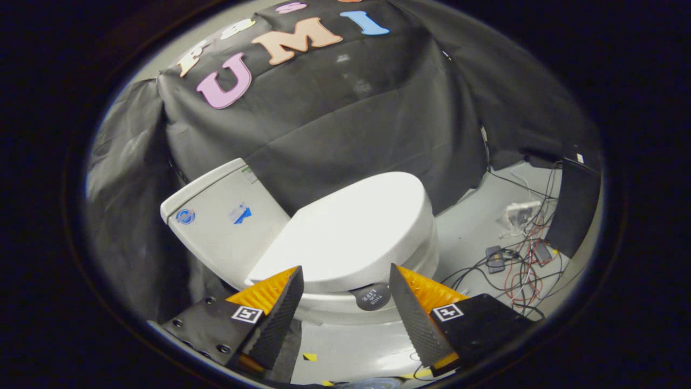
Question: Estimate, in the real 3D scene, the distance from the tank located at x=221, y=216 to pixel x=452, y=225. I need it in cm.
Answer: 86.9 cm

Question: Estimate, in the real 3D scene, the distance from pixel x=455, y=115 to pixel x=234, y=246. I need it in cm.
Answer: 107.7 cm

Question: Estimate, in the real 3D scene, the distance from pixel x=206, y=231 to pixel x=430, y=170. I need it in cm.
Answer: 90.8 cm

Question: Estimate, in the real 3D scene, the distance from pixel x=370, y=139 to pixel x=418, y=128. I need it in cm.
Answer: 24.5 cm

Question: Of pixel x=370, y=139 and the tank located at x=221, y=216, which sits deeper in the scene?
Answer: pixel x=370, y=139

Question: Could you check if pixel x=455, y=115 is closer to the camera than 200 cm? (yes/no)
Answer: yes

